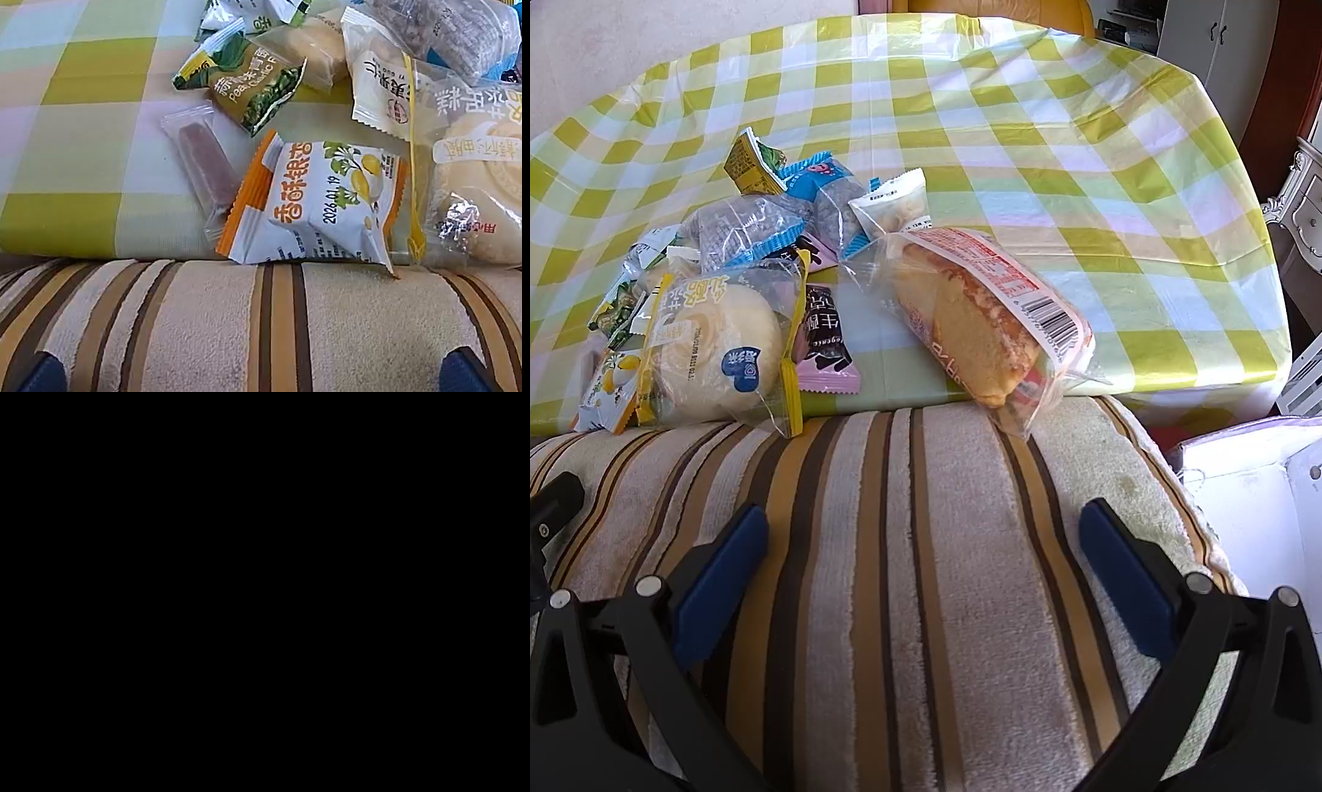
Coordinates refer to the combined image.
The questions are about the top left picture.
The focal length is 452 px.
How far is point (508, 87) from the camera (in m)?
0.17
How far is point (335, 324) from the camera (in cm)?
12.6
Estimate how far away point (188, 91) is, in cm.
21.9
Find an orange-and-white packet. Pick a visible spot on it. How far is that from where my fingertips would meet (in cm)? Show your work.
Where the fingertips would meet: pixel (253, 347), depth ≈ 13.1 cm
Orange-and-white packet: pixel (318, 205), depth ≈ 15.3 cm
Ahead = object depth - fingertip depth = 15.3 - 13.1 = 2.2 cm
Right of the fingertips ≈ 2.2 cm
Down from the fingertips ≈ -4.3 cm
Distance = √(ahead² + right² + down²) = √(2.2² + 2.2² + (-4.3)²) = 5.3 cm
